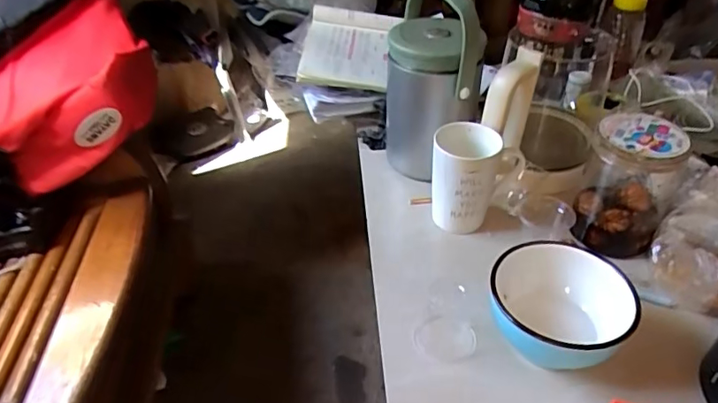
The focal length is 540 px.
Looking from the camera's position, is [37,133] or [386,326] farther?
[37,133]

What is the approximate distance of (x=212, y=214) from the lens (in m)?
1.346

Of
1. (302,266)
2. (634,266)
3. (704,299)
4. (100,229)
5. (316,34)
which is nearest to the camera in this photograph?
(704,299)

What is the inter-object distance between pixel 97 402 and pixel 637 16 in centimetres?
113.0

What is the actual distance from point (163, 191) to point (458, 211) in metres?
0.669

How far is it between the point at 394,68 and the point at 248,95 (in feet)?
3.640

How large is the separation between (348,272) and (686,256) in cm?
73.1

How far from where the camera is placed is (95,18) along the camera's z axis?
2.980 feet

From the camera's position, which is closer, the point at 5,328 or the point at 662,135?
the point at 662,135

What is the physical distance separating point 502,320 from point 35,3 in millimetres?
858

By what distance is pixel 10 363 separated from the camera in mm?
748

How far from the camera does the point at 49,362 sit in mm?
699

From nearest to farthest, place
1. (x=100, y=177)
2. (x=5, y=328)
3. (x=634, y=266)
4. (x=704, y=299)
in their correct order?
(x=704, y=299) → (x=634, y=266) → (x=5, y=328) → (x=100, y=177)

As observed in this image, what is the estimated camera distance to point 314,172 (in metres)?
1.551

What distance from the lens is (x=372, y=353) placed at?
3.482 ft

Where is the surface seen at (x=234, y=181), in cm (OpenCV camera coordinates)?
(-34.1, -5.5, 148.6)

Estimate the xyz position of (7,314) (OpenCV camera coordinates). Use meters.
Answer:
(-0.519, 0.167, 0.801)

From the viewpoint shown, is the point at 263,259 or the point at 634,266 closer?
the point at 634,266

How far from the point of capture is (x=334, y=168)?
1508 mm

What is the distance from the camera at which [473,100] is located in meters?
0.722

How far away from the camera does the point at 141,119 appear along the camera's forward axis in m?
0.919

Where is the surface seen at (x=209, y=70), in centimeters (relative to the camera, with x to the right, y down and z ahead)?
(-44.9, -39.3, 162.3)

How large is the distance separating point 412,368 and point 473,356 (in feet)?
0.213
